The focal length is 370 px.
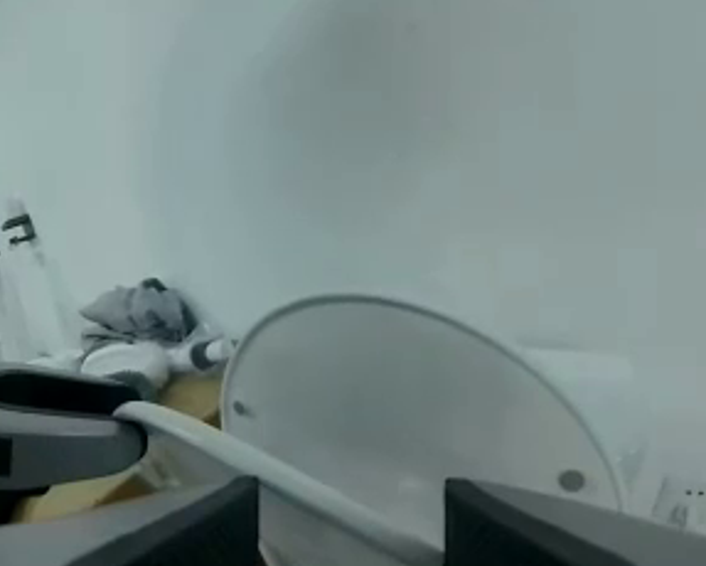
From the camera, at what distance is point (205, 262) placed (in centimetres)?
65.0

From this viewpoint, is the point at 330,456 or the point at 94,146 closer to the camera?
the point at 330,456

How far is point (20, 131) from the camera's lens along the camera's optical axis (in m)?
1.022

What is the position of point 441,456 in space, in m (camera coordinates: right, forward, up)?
(0.056, 0.218, -0.109)

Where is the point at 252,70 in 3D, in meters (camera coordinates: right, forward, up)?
(-0.136, 0.459, 0.291)

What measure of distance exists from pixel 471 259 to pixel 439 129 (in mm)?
143

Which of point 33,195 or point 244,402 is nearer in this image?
point 244,402

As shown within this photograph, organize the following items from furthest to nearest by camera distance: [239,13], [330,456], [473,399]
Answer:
[239,13]
[330,456]
[473,399]

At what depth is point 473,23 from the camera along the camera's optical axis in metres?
0.312

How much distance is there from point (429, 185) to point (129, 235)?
709 mm

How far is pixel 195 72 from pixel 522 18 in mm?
466

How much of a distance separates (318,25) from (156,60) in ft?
1.148

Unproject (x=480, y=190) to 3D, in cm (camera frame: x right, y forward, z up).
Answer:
(13.2, 36.8, 9.5)

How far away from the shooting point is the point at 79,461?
13.7cm

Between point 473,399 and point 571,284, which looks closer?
point 473,399

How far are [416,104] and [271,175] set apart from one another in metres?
0.228

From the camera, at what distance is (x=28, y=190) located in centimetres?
113.8

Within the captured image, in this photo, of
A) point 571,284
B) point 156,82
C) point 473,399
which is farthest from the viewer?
point 156,82

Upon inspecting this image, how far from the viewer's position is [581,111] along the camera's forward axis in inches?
11.55

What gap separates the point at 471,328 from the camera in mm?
192

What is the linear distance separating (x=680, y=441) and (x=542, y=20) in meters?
0.474

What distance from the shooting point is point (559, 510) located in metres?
0.075

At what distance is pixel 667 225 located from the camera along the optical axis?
0.929 ft
